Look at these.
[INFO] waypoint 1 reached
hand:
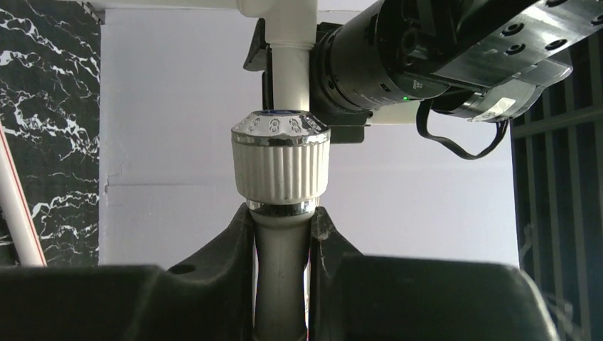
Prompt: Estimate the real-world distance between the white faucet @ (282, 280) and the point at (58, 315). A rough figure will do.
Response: I get 9 cm.

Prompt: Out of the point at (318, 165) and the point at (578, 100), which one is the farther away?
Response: The point at (578, 100) is farther.

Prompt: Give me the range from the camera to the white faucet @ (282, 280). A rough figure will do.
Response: 11 cm, roughly.

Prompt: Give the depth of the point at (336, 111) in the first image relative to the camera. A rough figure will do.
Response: Roughly 23 cm.

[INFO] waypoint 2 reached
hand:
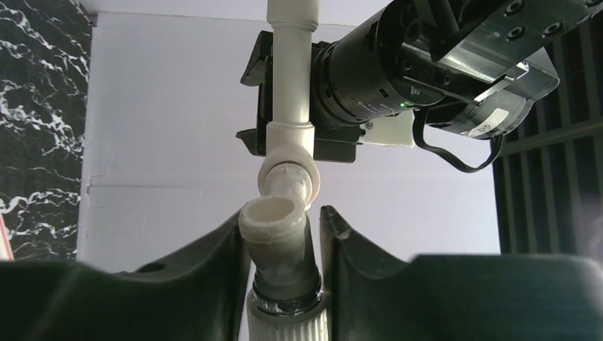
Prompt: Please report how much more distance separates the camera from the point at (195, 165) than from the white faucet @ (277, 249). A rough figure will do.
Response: It's 59 cm deeper.

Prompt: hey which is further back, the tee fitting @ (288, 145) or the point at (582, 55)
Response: The point at (582, 55) is farther.

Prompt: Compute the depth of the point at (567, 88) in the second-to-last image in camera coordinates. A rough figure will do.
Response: I'd estimate 183 cm.

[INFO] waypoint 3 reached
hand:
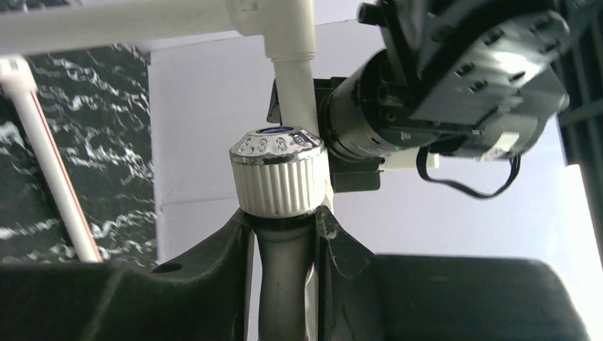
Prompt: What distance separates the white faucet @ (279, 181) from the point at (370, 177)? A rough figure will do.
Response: Roughly 19 cm in a straight line.

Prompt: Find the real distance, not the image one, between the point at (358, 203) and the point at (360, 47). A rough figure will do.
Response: Roughly 37 cm in a straight line.

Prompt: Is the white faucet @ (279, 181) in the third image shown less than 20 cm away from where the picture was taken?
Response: Yes.

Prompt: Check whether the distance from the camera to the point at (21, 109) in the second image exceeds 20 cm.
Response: Yes.

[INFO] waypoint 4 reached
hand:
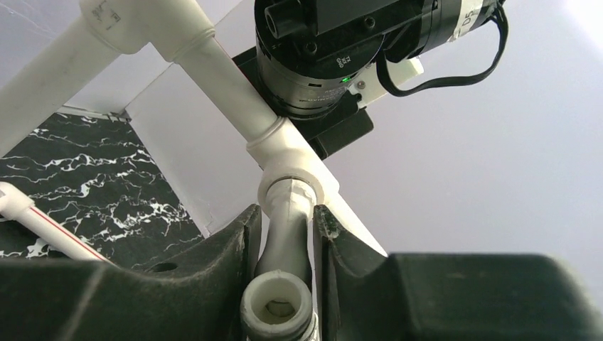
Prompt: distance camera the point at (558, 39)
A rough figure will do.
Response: I'd estimate 61 cm.

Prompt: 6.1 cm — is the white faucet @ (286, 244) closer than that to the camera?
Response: No.

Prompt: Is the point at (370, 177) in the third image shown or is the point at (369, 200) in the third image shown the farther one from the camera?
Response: The point at (369, 200) in the third image shown sits farther back.

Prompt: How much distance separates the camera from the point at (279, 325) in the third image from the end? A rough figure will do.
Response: The depth is 10 cm.

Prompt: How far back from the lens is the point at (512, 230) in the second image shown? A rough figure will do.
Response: Looks like 218 cm.

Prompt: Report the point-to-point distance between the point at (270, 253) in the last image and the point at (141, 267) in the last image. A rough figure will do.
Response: approx 51 cm

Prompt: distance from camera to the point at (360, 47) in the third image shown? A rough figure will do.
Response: It's roughly 73 cm from the lens.

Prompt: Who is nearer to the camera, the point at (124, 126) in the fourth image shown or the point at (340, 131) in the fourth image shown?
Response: Pretty sure it's the point at (340, 131) in the fourth image shown.

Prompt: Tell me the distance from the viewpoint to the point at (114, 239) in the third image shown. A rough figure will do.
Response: It's 56 cm away.

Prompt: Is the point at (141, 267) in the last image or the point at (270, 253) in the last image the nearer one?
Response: The point at (270, 253) in the last image is the nearer one.

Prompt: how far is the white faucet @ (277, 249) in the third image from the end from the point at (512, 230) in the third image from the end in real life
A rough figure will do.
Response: Estimated: 260 cm.

